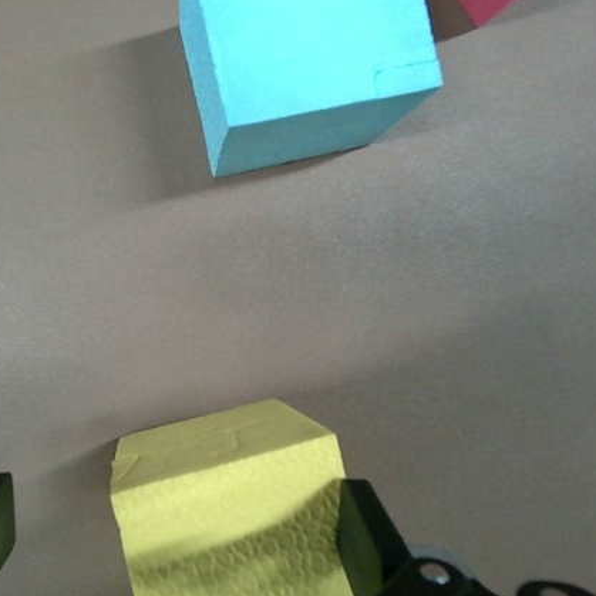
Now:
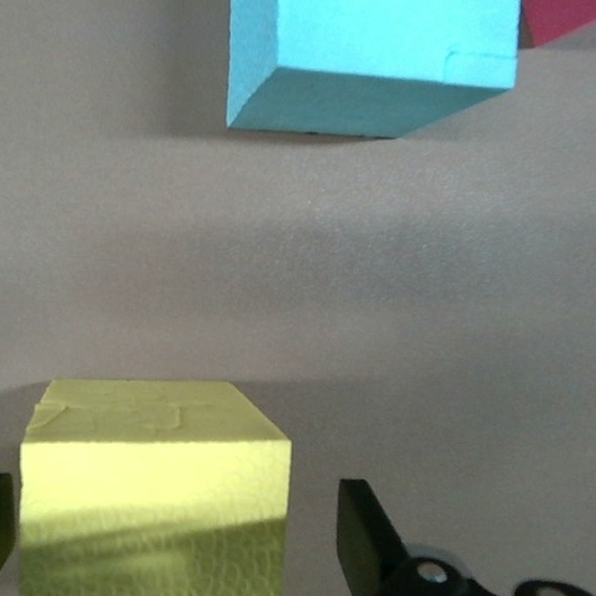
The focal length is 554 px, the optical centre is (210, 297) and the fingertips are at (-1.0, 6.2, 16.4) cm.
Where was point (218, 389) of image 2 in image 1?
[266, 406]
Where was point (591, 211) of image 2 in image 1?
[577, 159]
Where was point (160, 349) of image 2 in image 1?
[203, 384]
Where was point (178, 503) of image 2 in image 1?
[254, 512]
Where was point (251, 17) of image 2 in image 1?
[204, 86]
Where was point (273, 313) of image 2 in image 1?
[296, 329]
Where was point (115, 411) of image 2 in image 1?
[181, 449]
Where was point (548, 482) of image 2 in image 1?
out of view
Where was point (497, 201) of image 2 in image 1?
[481, 174]
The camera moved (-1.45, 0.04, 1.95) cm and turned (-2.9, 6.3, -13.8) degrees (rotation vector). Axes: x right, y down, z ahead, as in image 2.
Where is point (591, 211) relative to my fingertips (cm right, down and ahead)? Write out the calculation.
Same point in image 1: (577, 159)
Lens distortion: small
With the camera's turn undone = (577, 159) rotated by (2.9, -6.3, 13.8) degrees = (522, 219)
Parallax in x = 522 - 591 = -69 px
Pixels from centre = 522 - 210 = 312 px
Depth = (focal length * move right - pixels from centre * move ahead) / parallax = (554 * (-1.45) - 312 * 1.95) / (-69) = (-803.3 - 608.4) / (-69) = -1411.7 / (-69) = 20.5 cm
Right of the camera ~ 14.3 cm
Down from the camera ~ -3.2 cm
From the fingertips = (right, down, depth) - fingertips = (14.3, -3.2, 20.5) - (-1.0, 6.2, 16.4) = (15.3, -9.4, 4.1) cm
Between the fingers? no
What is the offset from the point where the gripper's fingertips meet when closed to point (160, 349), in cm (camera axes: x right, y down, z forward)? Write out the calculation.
Same point in image 1: (203, 384)
Lens distortion: small
With the camera's turn undone = (203, 384) rotated by (2.9, -6.3, 13.8) degrees = (125, 345)
Parallax in x = 125 - 160 = -35 px
Pixels from centre = 125 - 210 = -85 px
Depth = (focal length * move right - pixels from centre * move ahead) / parallax = (554 * (-1.45) - (-85) * 1.95) / (-35) = (-803.3 - (-165.75)) / (-35) = -637.55 / (-35) = 18.2 cm
Right of the camera = (x - centre x) * depth / focal length = (160 - 210) * 18.2 / 554 = -1.6 cm
Down from the camera = (y - centre y) * depth / focal length = (349 - 297) * 18.2 / 554 = 1.7 cm
From the fingertips = (right, down, depth) - fingertips = (-1.6, 1.7, 18.2) - (-1.0, 6.2, 16.4) = (-0.6, -4.5, 1.8) cm
Between the fingers? no
